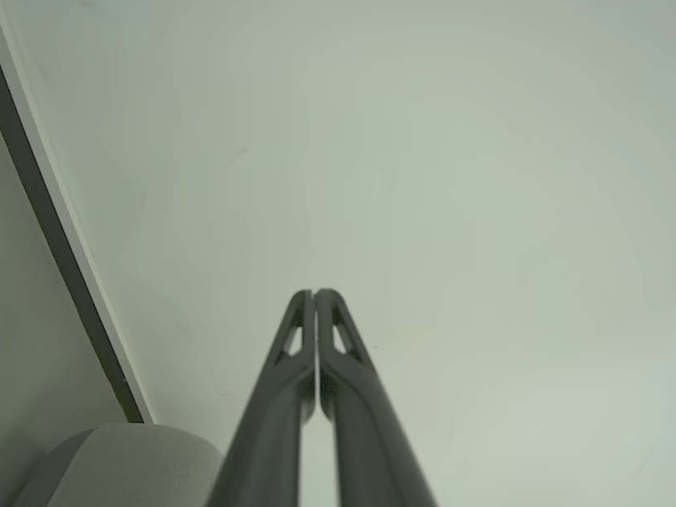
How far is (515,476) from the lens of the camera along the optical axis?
3.395 ft

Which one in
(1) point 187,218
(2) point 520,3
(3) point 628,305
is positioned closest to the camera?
(2) point 520,3

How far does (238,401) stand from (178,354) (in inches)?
7.19

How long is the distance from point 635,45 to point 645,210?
0.860ft

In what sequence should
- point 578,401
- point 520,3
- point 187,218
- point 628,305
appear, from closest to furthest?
point 520,3 < point 187,218 < point 628,305 < point 578,401

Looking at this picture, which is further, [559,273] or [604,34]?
[559,273]

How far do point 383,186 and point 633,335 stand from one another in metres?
0.599

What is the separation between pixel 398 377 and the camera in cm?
85.8

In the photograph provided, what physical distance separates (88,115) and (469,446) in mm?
1055

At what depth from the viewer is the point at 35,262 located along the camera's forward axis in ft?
2.130

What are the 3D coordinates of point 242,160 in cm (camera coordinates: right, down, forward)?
(-15.2, -14.8, 62.8)

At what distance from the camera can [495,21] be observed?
0.550m

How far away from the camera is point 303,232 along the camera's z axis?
691mm

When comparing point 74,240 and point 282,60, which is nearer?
point 282,60

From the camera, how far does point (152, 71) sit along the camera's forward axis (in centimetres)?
56.0

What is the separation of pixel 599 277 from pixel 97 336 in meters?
0.984

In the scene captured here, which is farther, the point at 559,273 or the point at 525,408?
the point at 525,408

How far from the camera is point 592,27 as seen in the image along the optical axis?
0.556 metres

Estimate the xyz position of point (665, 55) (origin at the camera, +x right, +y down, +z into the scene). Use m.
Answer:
(0.450, -0.273, 0.573)

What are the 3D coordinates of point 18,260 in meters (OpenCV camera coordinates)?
(-0.526, 0.010, 0.609)

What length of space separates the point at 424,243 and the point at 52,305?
685mm

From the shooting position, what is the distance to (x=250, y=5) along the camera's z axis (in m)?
0.528

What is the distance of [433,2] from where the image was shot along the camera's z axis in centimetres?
53.7
